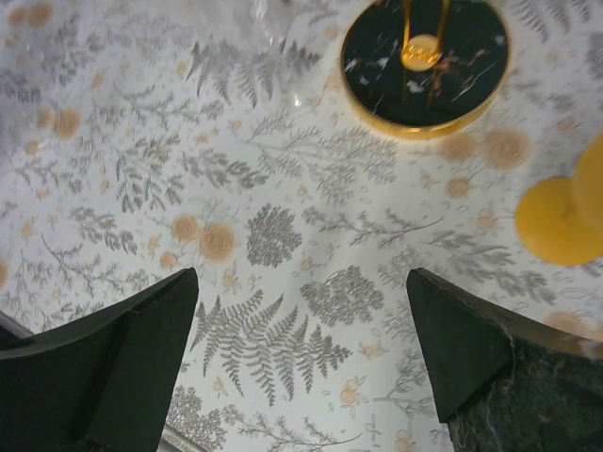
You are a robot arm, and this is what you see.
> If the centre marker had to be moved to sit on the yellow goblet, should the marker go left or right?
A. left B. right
B.
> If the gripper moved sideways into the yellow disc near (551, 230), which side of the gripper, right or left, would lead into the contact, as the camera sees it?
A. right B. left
A.
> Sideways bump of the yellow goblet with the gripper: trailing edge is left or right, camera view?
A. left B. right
A.
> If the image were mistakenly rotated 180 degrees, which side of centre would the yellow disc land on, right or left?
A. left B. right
A.
